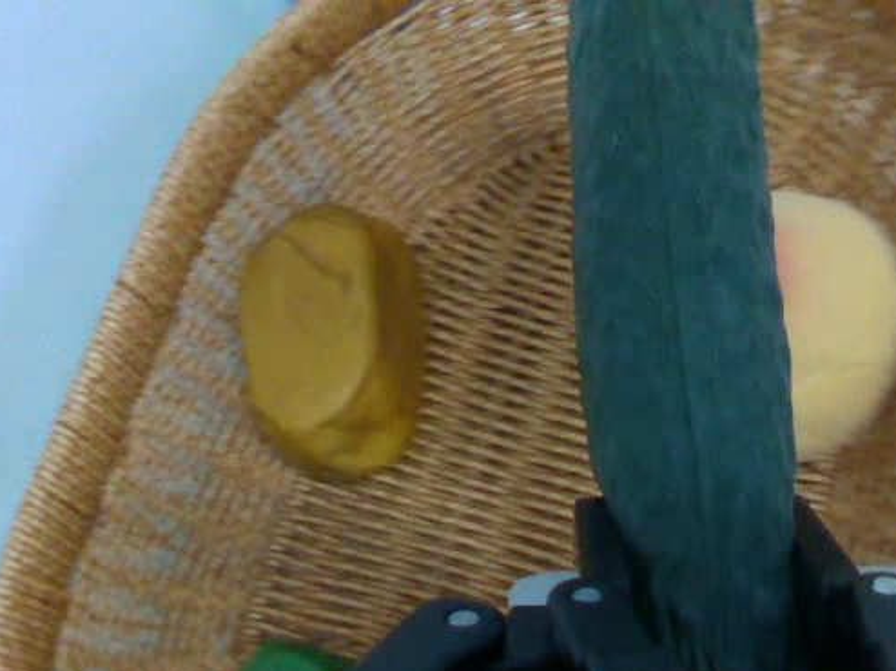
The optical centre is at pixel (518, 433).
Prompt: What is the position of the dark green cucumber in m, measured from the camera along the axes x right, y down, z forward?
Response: [0.026, -0.014, 0.172]

